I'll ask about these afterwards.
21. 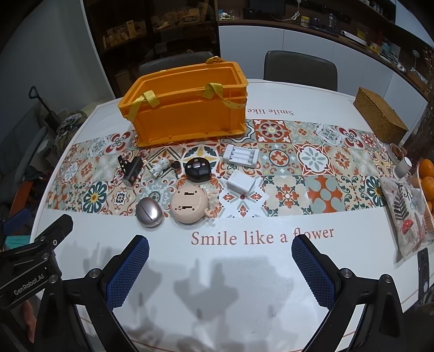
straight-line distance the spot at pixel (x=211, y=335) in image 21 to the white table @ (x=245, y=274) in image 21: 13 cm.
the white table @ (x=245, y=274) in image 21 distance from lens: 25 cm.
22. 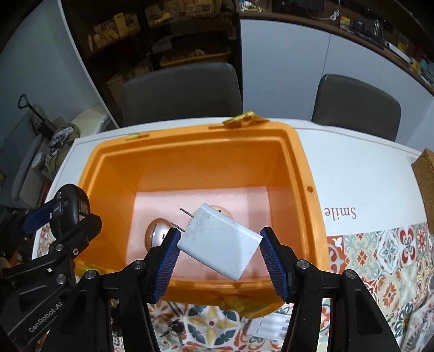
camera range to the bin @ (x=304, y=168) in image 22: 16 cm.
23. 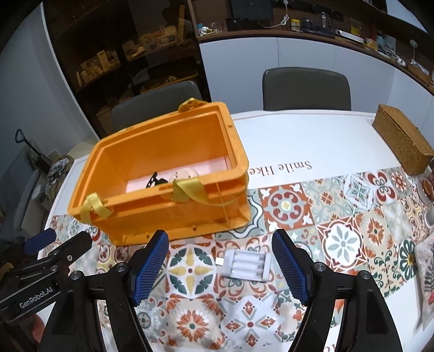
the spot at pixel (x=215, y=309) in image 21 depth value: 22 cm.
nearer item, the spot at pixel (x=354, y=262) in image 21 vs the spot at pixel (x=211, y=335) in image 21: The spot at pixel (x=211, y=335) in image 21.
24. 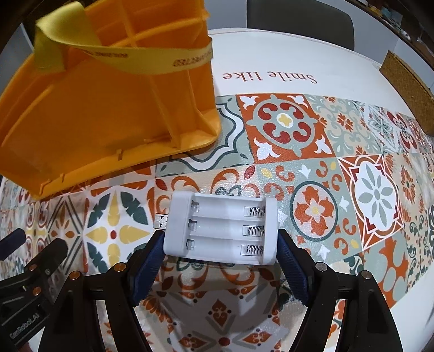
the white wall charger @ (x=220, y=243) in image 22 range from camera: 10 cm.
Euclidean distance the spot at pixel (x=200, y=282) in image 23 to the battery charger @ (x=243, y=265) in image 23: 8 cm.
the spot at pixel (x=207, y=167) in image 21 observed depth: 35 cm.
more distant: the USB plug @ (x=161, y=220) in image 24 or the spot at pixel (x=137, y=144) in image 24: The spot at pixel (x=137, y=144) in image 24.
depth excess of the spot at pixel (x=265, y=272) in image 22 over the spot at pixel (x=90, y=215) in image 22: 12 cm.
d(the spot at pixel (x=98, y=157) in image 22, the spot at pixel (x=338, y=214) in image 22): 43 cm.
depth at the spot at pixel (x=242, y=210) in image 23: 29 cm.
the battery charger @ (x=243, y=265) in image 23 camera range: 24 cm.
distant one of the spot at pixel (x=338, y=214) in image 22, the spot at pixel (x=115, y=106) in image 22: The spot at pixel (x=115, y=106) in image 22.
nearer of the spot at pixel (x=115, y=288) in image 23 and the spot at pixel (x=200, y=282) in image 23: The spot at pixel (x=115, y=288) in image 23.
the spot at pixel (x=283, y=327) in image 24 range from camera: 9 cm.
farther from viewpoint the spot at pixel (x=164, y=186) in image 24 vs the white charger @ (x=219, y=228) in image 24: The spot at pixel (x=164, y=186) in image 24.
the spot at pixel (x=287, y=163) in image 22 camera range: 18 cm.
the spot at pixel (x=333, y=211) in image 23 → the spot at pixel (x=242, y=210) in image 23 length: 19 cm.
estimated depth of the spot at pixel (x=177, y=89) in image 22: 45 cm.
